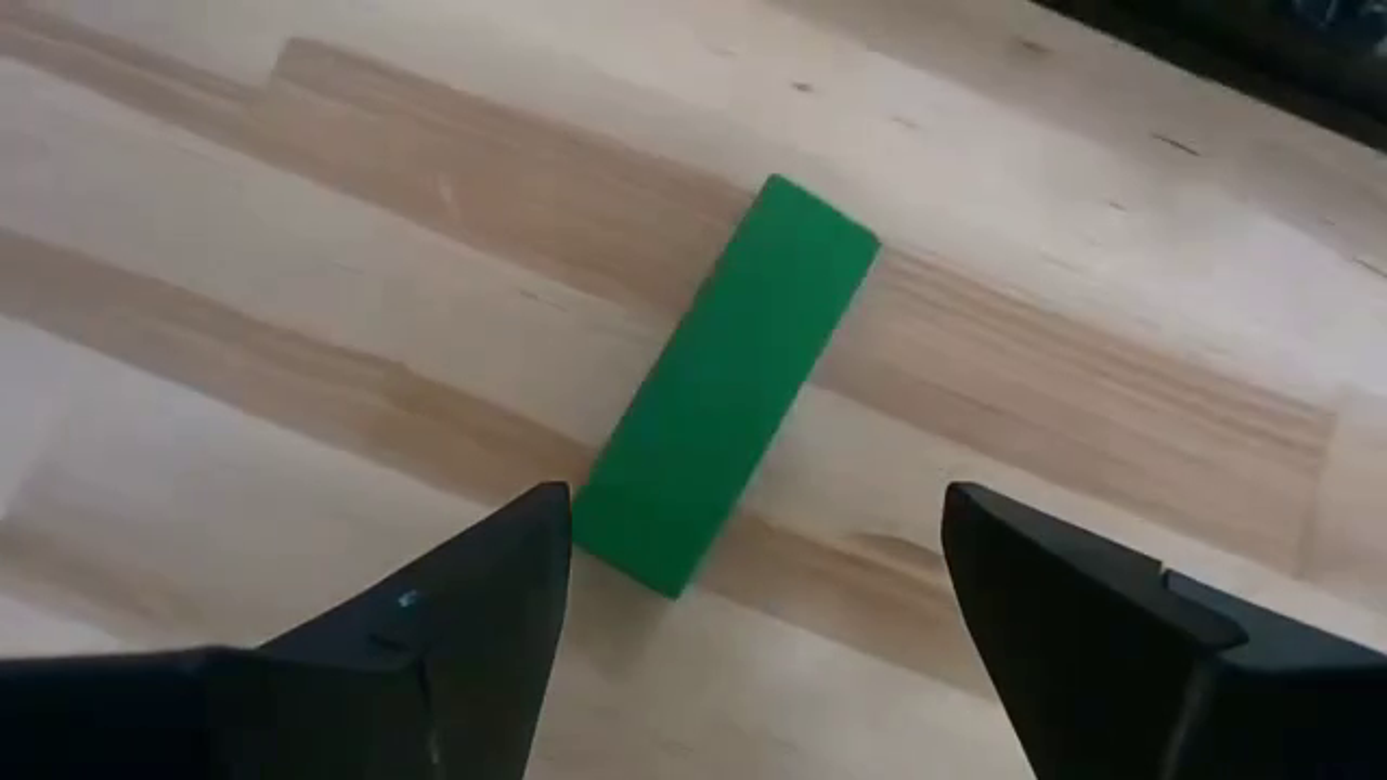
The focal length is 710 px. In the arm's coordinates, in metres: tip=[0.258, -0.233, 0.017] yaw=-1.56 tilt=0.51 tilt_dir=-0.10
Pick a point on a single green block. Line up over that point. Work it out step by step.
Single green block: at (727, 419)
Spot straight below the gripper: (751, 507)
Error right in the picture ≈ -0.007 m
Error up in the picture ≈ 0.016 m
Picture right, in the arm's axes = (cos(yaw), sin(yaw)) = (cos(-1.56), sin(-1.56)) = (0.011, -1.000)
Picture up, in the arm's axes = (-sin(yaw), cos(yaw)) = (1.000, 0.011)
Move = error right × picture right + error up × picture up = -0.007 × (0.011, -1.000) + 0.016 × (1.000, 0.011) = (0.016, 0.007) m
Goal = tip + move = (0.258, -0.233) + (0.016, 0.007) = (0.274, -0.226) m
Length of the move = √(0.016² + 0.007²) = 0.017 m
Lined up to begin with (within 0.02 m)? 0.017 < 0.02, so yes
